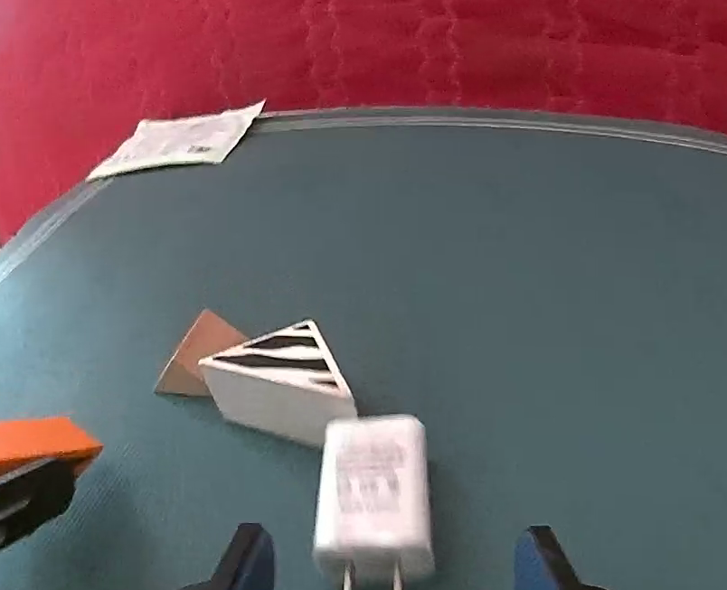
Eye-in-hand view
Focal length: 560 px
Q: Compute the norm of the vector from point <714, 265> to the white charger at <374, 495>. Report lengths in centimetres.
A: Approximately 20.4 centimetres
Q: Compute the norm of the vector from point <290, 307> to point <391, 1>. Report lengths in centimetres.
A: Approximately 30.8 centimetres
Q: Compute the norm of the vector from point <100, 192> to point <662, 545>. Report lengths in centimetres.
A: Approximately 44.6 centimetres
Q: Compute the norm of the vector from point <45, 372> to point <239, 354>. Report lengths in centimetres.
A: Approximately 13.3 centimetres
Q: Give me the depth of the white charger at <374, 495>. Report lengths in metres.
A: Approximately 0.138 metres
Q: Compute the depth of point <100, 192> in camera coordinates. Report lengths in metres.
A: Approximately 0.420 metres
